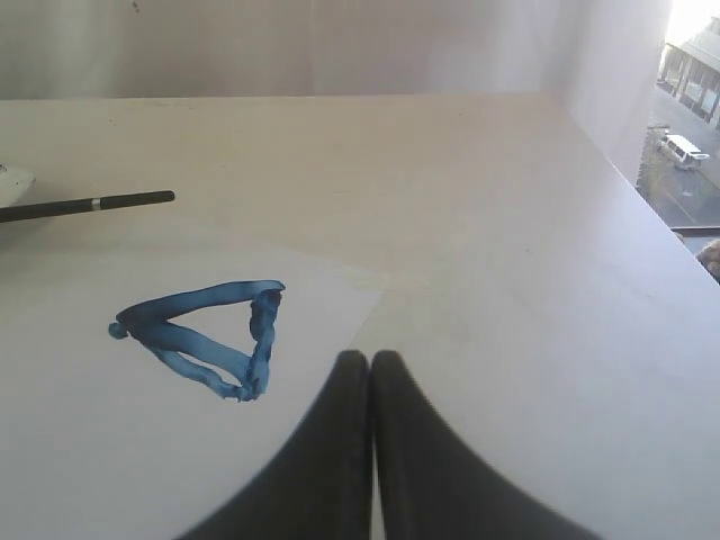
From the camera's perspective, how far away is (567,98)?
79.6 centimetres

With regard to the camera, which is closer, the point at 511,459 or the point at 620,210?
the point at 511,459

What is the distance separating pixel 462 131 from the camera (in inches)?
25.05

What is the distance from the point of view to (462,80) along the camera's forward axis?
2.569 ft

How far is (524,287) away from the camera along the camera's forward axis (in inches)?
15.77

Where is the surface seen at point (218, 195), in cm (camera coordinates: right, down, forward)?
(-12.9, -4.7, 51.3)

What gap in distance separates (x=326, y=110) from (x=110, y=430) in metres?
0.48

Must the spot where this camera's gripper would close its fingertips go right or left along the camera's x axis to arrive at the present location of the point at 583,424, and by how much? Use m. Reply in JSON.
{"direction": "right", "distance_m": 0.120}

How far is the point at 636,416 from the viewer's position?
30.8 cm

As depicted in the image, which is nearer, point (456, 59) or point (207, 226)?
point (207, 226)

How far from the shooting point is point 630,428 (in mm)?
302

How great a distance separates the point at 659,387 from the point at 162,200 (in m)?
0.38

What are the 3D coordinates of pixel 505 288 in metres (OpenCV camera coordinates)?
(0.105, 0.031, 0.399)

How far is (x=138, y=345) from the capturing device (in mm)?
354

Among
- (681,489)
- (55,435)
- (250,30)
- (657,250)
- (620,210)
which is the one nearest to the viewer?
(681,489)

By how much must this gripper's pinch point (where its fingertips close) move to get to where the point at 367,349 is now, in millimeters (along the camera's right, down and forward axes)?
(4, 32, 230)

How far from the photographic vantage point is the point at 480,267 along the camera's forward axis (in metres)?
0.42

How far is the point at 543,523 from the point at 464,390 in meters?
0.27

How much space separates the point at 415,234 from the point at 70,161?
1.206 feet

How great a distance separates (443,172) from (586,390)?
27.9cm

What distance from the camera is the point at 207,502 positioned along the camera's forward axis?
26.7 cm

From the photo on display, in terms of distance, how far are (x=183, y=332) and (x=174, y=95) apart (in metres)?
0.53

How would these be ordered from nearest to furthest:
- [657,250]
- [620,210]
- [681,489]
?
[681,489] → [657,250] → [620,210]

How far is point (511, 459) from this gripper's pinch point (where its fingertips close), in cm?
19.7

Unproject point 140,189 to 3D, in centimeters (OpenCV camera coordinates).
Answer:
(-20.5, -5.3, 52.3)

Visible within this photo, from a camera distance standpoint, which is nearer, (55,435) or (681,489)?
(681,489)

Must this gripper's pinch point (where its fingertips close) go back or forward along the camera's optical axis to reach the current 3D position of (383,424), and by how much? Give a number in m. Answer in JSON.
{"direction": "back", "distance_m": 0.029}
